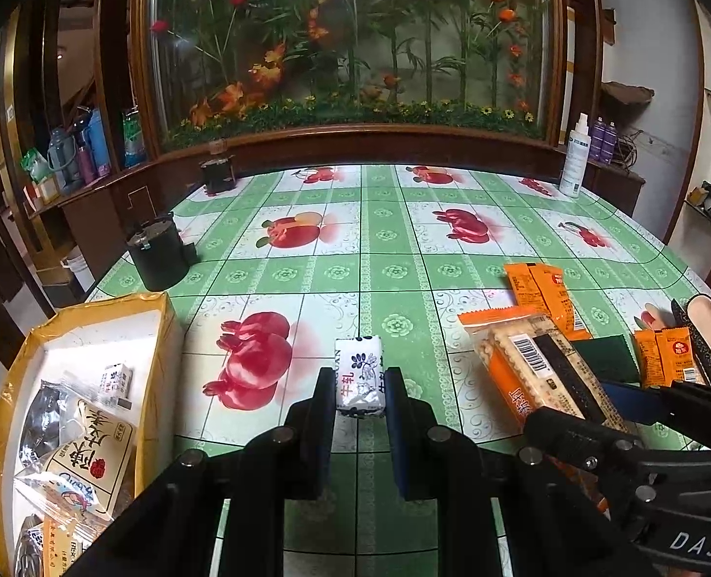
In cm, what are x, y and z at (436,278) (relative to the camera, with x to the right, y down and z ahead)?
(7.3, -0.9, 26.5)

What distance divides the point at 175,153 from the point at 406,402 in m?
1.402

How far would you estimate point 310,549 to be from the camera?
0.104 metres

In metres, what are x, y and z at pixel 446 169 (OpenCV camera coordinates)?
(0.171, -0.227, 0.518)

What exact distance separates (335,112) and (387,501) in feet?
4.170

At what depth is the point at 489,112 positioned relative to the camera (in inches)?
41.74

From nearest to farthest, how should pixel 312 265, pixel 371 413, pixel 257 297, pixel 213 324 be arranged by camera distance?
pixel 371 413, pixel 213 324, pixel 257 297, pixel 312 265

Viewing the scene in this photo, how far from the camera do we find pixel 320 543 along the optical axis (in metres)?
0.107

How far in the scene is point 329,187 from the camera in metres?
0.460

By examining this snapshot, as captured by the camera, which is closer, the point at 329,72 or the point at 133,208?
the point at 329,72

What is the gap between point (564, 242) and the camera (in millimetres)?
321

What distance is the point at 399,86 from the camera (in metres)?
1.021

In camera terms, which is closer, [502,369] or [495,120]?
[502,369]

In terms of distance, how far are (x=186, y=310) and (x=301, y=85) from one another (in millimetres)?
1128

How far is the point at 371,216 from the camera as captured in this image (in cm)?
36.6

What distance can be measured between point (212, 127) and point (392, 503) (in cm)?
136.3

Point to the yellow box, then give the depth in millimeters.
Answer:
[160, 340], 159 millimeters

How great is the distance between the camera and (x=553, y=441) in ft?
0.291
